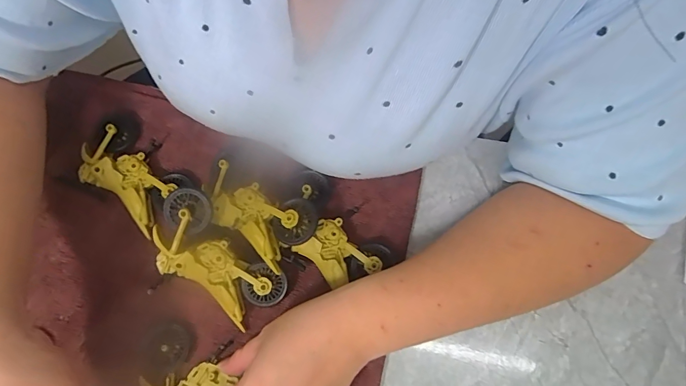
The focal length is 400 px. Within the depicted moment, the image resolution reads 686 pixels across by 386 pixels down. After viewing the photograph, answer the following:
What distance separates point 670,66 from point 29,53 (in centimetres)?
40.8

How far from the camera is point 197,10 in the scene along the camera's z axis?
243mm

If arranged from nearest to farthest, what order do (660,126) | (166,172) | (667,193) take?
(660,126) < (667,193) < (166,172)

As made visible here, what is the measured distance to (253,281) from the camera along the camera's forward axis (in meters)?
0.315

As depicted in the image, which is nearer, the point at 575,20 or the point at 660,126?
the point at 575,20

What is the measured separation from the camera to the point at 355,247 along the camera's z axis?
1.077ft

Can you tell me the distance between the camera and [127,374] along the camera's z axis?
12.27 inches

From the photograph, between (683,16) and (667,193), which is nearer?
(683,16)

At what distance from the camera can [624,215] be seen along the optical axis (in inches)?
10.35

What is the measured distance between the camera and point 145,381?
1.022 ft

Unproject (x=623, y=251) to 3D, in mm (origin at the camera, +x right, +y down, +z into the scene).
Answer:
(192, 39, 276)

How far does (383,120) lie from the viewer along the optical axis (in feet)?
0.880

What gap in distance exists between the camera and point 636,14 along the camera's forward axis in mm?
189

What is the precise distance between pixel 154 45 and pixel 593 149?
1.006 ft

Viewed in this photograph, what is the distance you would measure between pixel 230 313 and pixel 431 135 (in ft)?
0.681

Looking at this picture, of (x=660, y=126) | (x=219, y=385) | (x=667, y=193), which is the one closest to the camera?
(x=660, y=126)

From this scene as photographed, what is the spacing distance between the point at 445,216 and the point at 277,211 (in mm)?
148

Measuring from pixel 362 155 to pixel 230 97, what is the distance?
105 mm

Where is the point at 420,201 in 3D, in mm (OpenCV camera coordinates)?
(69, 7, 356)

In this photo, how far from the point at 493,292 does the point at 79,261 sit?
33.4 cm

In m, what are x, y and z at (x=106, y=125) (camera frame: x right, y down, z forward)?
(-0.217, -0.062, 0.357)

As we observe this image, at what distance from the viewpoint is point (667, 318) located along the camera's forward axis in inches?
12.97

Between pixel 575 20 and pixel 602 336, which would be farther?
pixel 602 336
